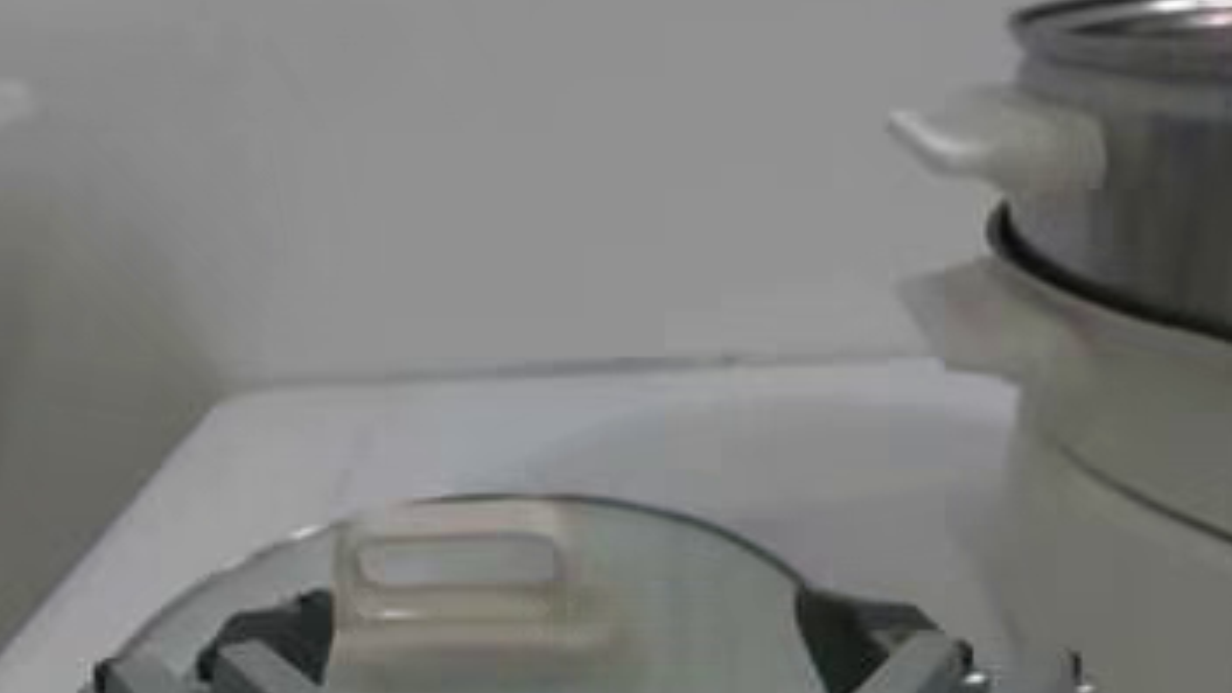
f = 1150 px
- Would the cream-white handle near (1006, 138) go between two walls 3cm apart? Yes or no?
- no
